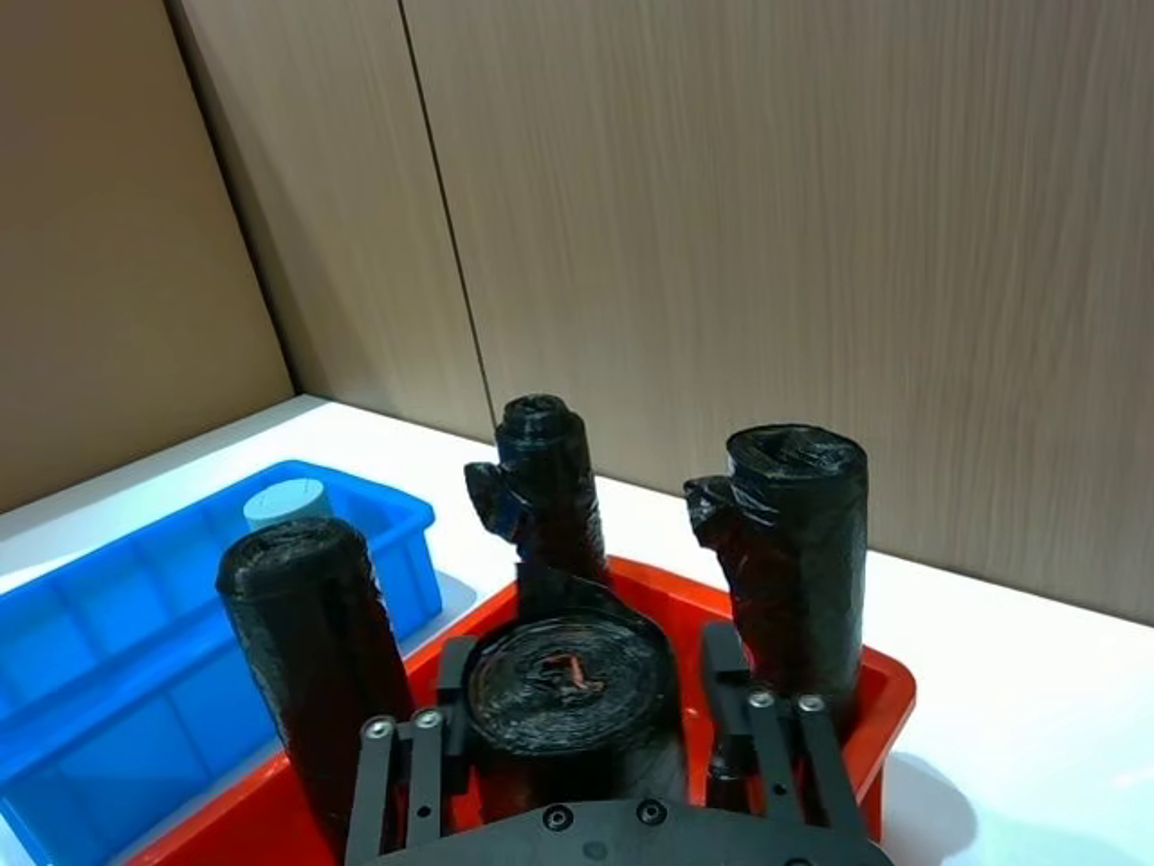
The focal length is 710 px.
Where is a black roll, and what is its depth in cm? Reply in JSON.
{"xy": [298, 590], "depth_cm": 20.6}
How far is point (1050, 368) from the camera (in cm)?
33.9
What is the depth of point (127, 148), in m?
0.749
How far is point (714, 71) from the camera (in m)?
0.393
